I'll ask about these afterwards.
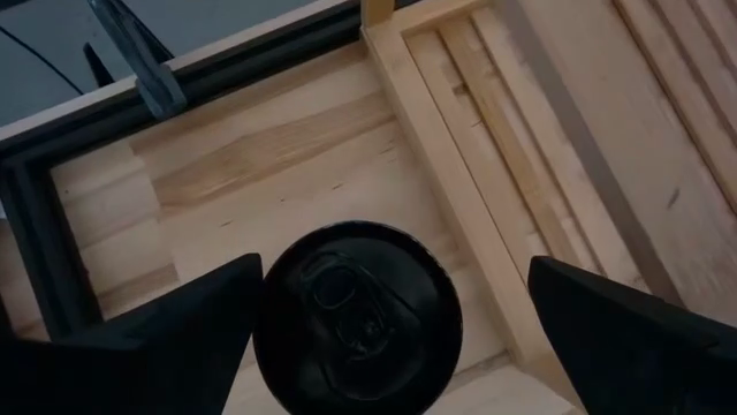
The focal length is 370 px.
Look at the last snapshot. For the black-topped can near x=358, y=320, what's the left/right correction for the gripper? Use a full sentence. The TCP must translate sideways to align with the black-topped can near x=358, y=320, by 0.5 inches left.
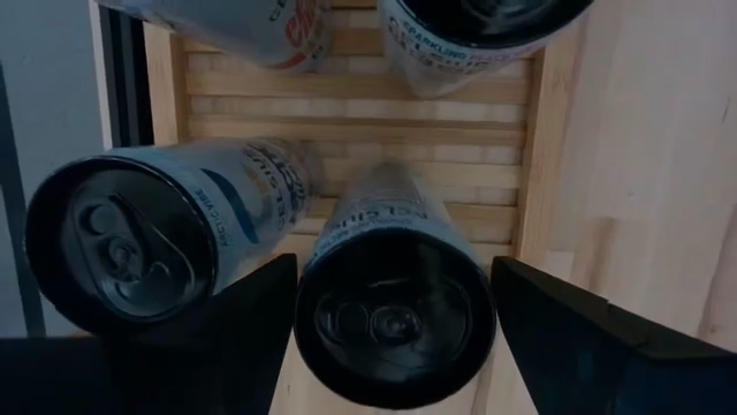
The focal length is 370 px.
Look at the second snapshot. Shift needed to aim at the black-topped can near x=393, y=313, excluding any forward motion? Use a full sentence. To face the black-topped can near x=393, y=313 head-on, the hand should translate 0.2 inches left and 0.2 inches down.
